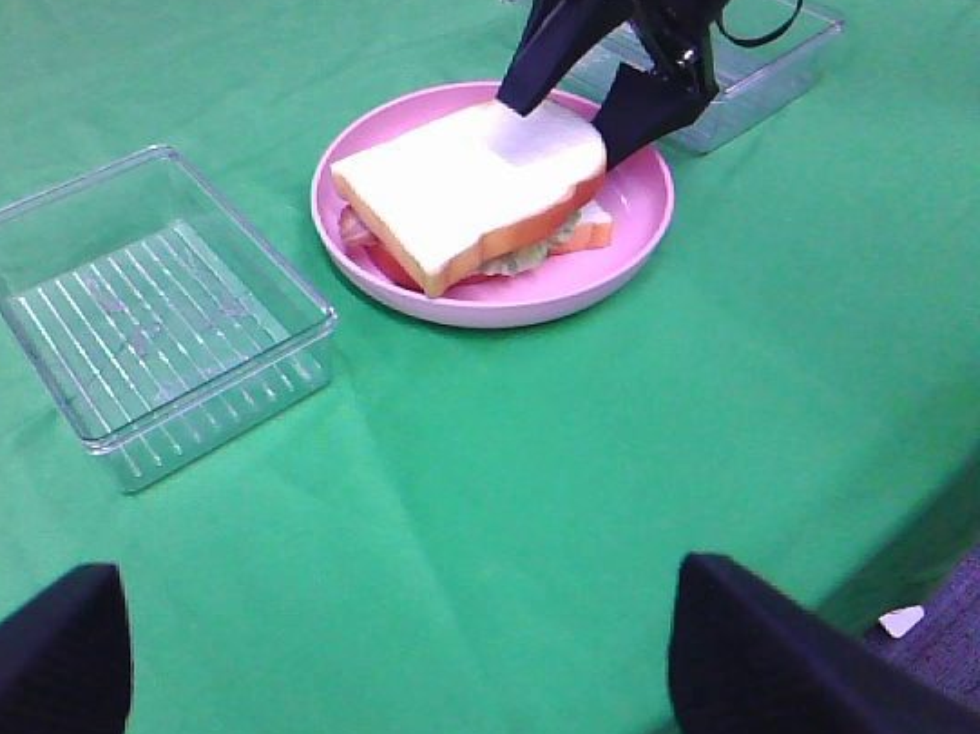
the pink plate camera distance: 21.1 inches
